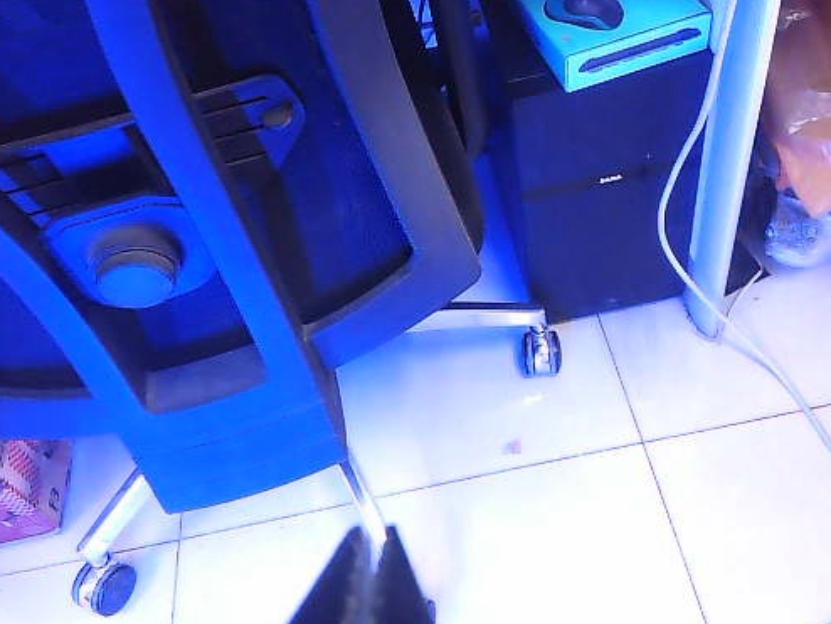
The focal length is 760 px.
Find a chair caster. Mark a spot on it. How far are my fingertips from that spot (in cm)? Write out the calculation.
Where the fingertips would meet: pixel (378, 539), depth ≈ 9.6 cm
Chair caster: pixel (101, 589), depth ≈ 93.2 cm
Forward = object depth − fingertip depth = 93.2 − 9.6 = 83.6 cm
Right of the fingertips ≈ -41.4 cm
Down from the fingertips ≈ 38.5 cm
Distance = √(forward² + right² + down²) = √(83.6² + (-41.4)² + 38.5²) = 100.9 cm
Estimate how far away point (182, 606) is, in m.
0.938
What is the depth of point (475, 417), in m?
1.018
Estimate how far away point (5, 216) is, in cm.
47.1
